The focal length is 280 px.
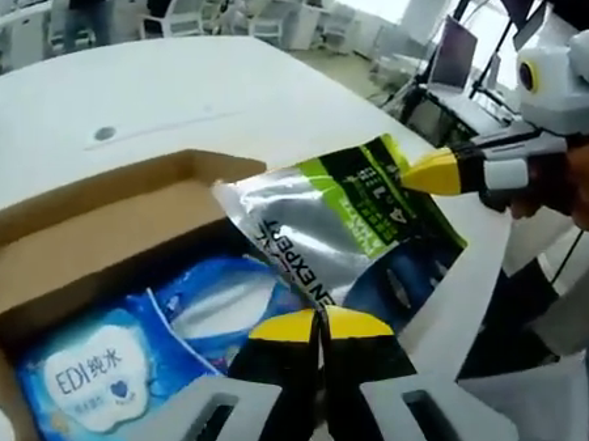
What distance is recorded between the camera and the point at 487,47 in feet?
9.18

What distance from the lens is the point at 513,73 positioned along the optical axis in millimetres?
2633

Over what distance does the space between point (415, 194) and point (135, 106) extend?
521 mm

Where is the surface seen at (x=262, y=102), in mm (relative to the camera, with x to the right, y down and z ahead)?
(-76, -260, 575)

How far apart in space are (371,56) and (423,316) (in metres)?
5.05

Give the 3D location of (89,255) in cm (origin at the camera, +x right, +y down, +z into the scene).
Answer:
(-20.4, 4.2, 21.8)

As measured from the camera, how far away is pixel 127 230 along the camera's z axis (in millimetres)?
257

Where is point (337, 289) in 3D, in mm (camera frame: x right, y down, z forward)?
(22, 37, 141)

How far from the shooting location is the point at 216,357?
187 mm

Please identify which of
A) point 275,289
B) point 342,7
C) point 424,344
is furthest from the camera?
point 342,7

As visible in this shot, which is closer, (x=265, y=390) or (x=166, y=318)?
(x=265, y=390)

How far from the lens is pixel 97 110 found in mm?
411

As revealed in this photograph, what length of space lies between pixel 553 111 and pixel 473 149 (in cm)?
7.3

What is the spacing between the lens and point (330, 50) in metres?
4.07

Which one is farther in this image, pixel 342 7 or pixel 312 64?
pixel 342 7

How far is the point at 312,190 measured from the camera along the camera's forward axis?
16.0 cm

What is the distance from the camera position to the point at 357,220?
0.17 metres

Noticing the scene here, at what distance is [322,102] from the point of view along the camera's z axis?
0.66 meters

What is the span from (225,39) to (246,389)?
111.5 cm

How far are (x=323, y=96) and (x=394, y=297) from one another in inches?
25.98

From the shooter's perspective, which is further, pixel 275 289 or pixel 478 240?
pixel 478 240

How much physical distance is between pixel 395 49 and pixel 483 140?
4.83 meters

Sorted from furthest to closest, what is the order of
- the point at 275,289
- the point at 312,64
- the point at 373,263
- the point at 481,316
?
the point at 312,64 → the point at 481,316 → the point at 275,289 → the point at 373,263
